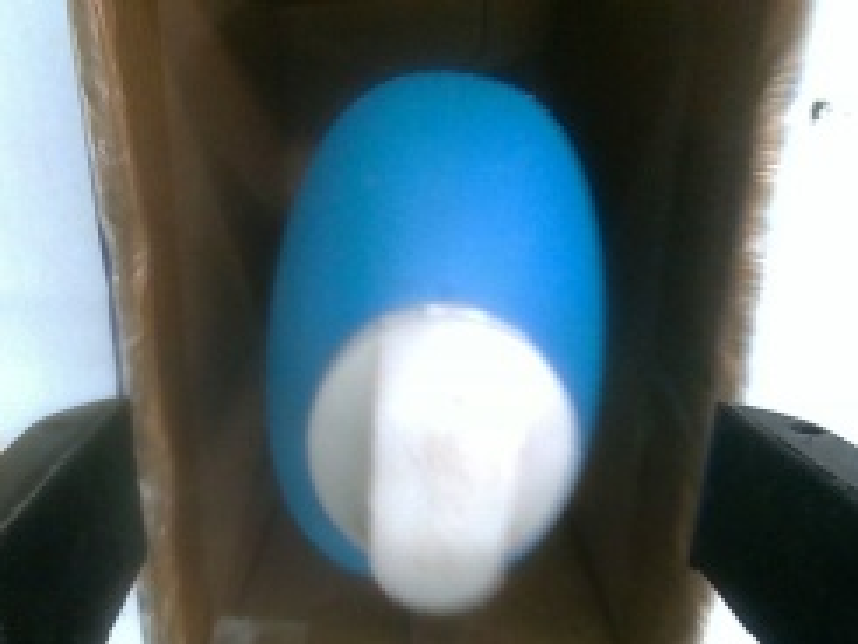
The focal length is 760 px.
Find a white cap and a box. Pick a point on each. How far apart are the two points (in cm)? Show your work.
White cap: pixel (443, 428), depth ≈ 11.0 cm
Box: pixel (681, 169), depth ≈ 13.4 cm
Difference in the image plane ≈ 6.5 cm
Depth difference = 13.4 - 11.0 = 2.4 cm
Distance = √(difference in the image plane² + depth difference²) = √(6.5² + 2.4²) = 6.9 cm
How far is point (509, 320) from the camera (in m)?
0.11
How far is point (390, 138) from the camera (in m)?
0.12
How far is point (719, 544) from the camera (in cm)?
9.6
